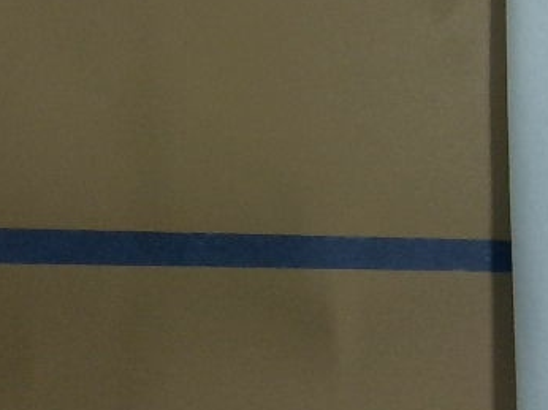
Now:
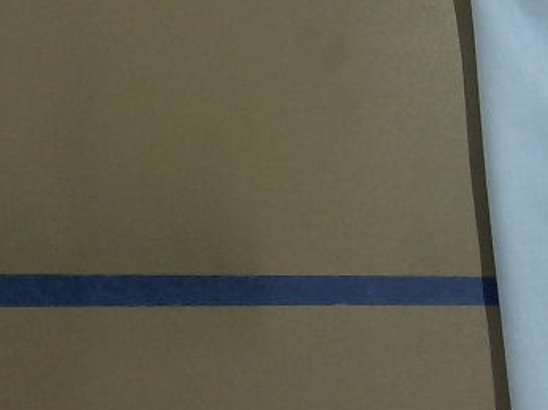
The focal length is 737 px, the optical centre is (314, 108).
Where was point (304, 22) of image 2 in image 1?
out of view
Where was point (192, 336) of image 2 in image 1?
[305, 300]
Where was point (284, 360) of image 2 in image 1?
[404, 328]
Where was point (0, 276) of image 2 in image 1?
[100, 231]
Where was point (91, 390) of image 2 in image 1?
[198, 355]
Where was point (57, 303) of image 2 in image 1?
[161, 261]
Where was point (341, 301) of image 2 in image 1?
[464, 266]
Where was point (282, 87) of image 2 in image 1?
[394, 34]
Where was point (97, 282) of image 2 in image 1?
[202, 240]
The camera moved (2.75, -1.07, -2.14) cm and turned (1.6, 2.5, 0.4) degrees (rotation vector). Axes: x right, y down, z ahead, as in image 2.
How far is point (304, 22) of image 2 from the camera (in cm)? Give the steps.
Match in image 1: out of view, so can't triangulate
Estimated depth ≈ 28.1 cm
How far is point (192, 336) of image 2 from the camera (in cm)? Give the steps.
Match in image 1: (305, 300)
Lens distortion: small
With the camera's turn undone = (305, 300) rotated by (-1.6, -2.5, -0.4) degrees = (274, 323)
Parallax in x = 274 - 192 = 82 px
Pixels from centre = 274 - 314 = -40 px
Depth = (focal length × move right - pixels from centre × move ahead) / parallax = (737 × 2.75 - (-40) × (-2.14)) / 82 = (2026.75 - 85.6) / 82 = 1941.15 / 82 = 23.7 cm
